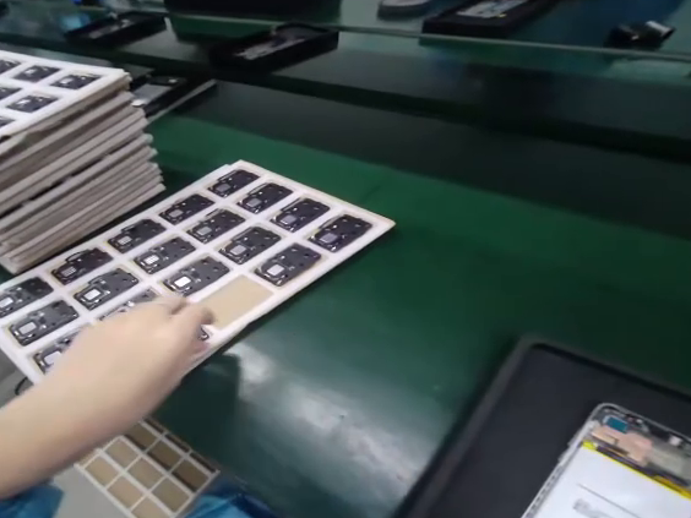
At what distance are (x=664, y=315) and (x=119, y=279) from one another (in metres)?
0.49

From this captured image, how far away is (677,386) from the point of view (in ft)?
1.17

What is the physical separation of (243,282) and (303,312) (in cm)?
7.6

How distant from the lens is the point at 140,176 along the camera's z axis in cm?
49.4

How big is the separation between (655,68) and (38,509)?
3.693ft

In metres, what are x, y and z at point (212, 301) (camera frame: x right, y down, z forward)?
(-0.133, 0.056, 0.376)

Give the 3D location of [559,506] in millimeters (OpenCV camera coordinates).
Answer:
(134, 213, 282)

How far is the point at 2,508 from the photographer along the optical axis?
0.500 ft

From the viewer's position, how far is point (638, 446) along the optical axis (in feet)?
1.04

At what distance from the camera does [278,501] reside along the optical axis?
268 millimetres

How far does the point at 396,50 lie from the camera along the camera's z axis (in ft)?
3.14

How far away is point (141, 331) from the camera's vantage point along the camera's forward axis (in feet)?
0.73

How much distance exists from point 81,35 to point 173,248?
1.03 meters

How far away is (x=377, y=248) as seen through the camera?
0.46 m

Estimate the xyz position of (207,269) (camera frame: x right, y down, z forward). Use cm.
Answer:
(-14.9, 1.4, 41.0)

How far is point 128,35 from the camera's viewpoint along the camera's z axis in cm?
102.1
